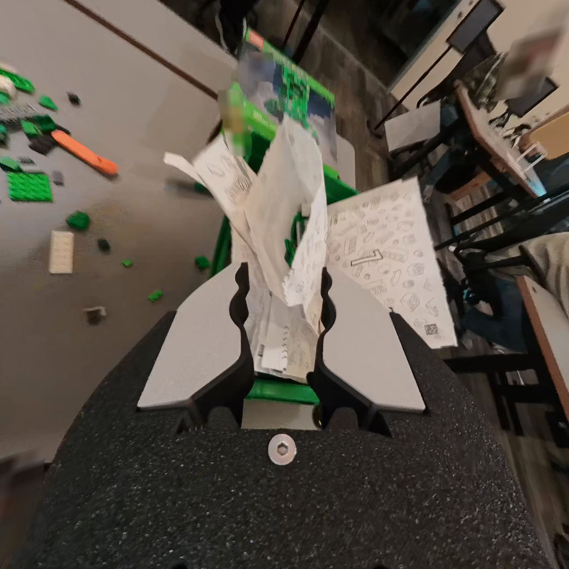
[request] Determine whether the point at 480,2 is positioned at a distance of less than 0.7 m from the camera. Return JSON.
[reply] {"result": false}
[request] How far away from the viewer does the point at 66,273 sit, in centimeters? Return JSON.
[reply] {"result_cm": 25.4}
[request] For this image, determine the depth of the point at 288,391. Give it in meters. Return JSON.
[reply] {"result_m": 0.251}
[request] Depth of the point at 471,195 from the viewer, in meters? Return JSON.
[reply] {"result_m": 3.549}
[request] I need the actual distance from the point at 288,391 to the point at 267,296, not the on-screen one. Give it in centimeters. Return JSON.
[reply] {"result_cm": 10.6}
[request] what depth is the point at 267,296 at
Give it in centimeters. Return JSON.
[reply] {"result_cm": 22.5}
